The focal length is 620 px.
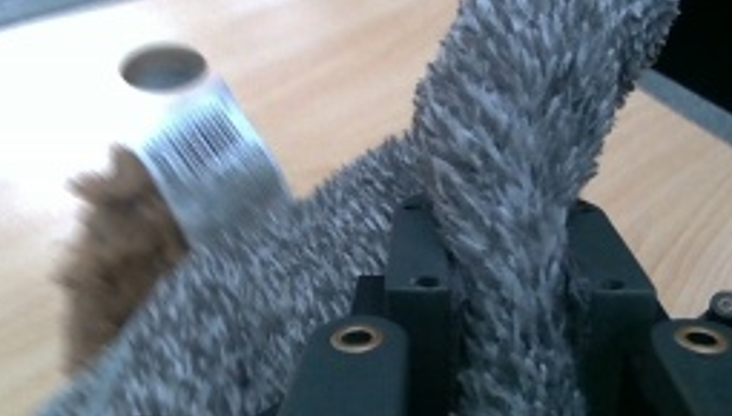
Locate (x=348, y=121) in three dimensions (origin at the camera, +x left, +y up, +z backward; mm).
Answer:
(9, 51, -384)

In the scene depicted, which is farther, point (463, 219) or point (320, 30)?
point (320, 30)

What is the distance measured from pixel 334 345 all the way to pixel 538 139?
0.149 ft

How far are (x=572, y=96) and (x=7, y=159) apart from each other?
329 millimetres

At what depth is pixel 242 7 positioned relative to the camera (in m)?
0.47

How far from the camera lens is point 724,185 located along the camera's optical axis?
36.1 centimetres

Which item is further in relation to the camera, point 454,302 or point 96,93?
point 96,93

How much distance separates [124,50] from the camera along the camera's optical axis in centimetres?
42.2

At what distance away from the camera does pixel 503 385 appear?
0.08 m

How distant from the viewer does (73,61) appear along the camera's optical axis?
1.344 feet

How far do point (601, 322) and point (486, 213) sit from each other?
0.02m

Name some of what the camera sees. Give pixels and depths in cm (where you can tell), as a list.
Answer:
- grey fuzzy cloth [521, 196]: 9.2 cm
- barcode [205, 170]

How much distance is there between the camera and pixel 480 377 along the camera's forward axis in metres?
0.08

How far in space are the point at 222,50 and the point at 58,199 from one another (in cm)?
15.2

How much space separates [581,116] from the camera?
98 millimetres

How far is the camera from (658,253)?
12.57 inches

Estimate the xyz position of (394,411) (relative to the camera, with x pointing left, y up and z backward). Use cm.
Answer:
(-0.3, -2.1, -6.3)

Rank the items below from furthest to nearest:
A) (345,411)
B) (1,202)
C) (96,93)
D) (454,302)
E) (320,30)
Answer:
1. (320,30)
2. (96,93)
3. (1,202)
4. (454,302)
5. (345,411)
